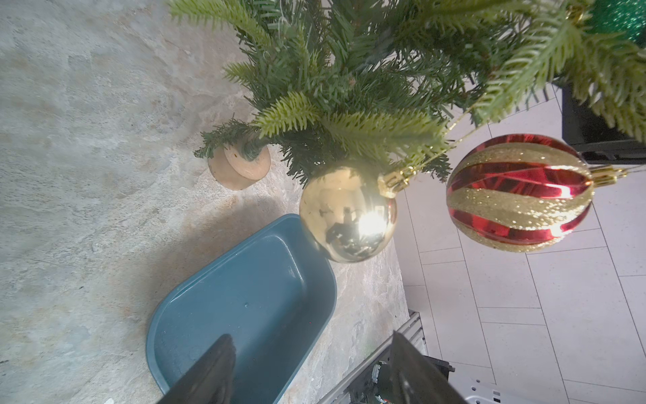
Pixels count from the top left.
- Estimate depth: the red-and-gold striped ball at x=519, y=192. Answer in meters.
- 0.136 meters
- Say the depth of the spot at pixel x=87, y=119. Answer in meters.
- 0.234 meters
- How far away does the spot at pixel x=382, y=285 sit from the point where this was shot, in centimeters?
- 60.2 centimeters
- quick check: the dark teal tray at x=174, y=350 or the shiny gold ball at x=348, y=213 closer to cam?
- the shiny gold ball
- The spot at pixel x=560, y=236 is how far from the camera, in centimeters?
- 13.7 centimeters
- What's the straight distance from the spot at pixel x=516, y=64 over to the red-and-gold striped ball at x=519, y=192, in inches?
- 2.9 inches
